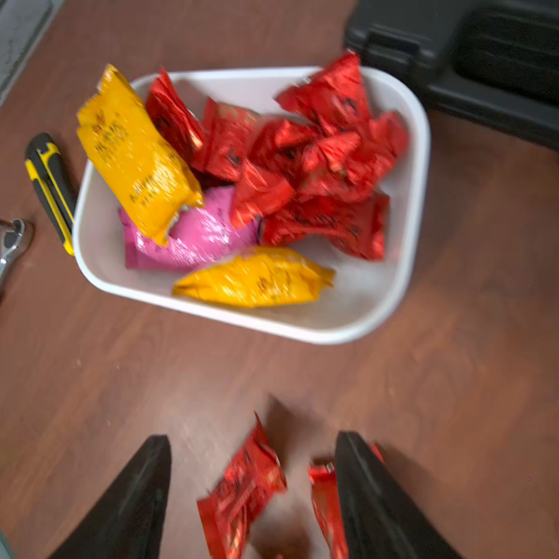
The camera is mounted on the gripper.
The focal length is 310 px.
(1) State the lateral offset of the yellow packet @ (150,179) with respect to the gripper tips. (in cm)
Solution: I'd say 7.6 centimeters to the left.
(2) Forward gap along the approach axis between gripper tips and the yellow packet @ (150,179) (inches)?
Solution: 6.4 inches in the pointing direction.
